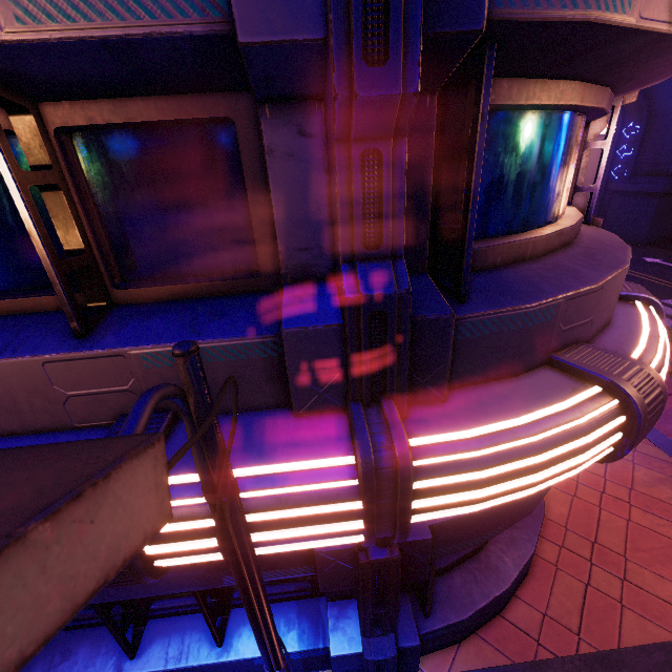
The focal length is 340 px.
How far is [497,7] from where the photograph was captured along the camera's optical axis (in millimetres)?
1728

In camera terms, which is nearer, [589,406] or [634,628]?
[589,406]

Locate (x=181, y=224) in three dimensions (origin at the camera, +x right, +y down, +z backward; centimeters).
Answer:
(-125, -90, -271)

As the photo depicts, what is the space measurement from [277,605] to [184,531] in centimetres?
394

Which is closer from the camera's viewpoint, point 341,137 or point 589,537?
point 341,137

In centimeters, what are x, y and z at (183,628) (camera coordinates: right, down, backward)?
(-215, 411, -472)

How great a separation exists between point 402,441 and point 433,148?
199 cm

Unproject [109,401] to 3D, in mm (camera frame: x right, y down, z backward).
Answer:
(-1716, 498, -2549)

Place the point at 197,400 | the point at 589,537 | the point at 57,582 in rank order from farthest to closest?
1. the point at 589,537
2. the point at 197,400
3. the point at 57,582

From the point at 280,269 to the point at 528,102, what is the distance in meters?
2.24

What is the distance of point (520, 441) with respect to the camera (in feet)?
7.45

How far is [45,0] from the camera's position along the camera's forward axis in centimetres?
157

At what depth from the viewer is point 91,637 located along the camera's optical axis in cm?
468

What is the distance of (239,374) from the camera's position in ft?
8.34

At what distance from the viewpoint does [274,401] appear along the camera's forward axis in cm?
268

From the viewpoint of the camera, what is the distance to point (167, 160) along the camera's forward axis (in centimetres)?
250

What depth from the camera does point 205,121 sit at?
2.35m

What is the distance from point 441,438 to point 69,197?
309cm

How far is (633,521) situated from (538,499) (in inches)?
163

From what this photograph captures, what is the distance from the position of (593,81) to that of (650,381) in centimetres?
248

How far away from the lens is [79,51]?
5.67 ft

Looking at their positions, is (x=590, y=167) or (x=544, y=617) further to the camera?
(x=590, y=167)

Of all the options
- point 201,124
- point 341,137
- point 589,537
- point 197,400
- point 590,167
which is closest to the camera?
point 197,400
